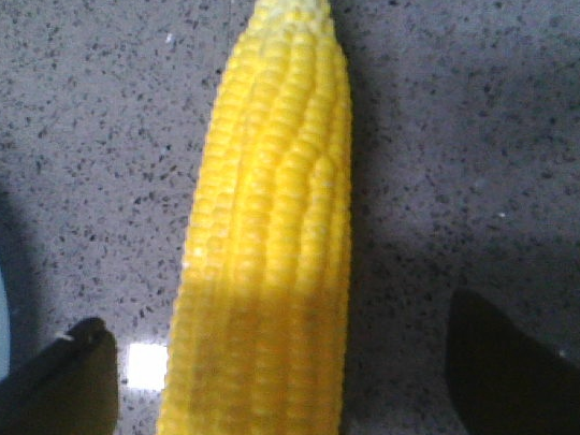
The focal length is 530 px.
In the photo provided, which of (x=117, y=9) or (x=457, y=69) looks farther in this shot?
(x=117, y=9)

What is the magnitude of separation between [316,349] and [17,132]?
0.15 m

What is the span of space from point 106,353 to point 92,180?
4.27 inches

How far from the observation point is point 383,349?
17.3 cm

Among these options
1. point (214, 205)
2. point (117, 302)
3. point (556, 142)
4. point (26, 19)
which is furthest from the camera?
point (26, 19)

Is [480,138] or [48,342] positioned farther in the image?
[48,342]

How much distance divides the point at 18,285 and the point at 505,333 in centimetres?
17.8

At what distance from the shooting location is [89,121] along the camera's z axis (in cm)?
20.4

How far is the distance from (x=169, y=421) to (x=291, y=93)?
0.310 ft

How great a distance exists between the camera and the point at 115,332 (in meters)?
0.19

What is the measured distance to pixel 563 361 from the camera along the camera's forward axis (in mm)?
91

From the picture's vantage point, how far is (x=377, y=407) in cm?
17.1

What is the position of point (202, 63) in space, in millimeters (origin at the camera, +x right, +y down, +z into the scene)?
(-33, -58, 197)

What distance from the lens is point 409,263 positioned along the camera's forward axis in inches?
6.84

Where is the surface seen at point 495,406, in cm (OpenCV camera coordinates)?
(3.7, 3.4, 9.8)

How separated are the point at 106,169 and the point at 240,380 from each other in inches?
4.17

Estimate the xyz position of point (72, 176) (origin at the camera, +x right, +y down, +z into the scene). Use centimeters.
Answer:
(-8.4, -1.6, 20.3)

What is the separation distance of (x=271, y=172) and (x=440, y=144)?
6.6 cm

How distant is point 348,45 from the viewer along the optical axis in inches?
7.32

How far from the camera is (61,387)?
0.293 ft

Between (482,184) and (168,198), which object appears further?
(168,198)

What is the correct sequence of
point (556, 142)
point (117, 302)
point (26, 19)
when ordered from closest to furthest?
point (556, 142) → point (117, 302) → point (26, 19)

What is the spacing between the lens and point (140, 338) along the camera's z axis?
19.0 centimetres
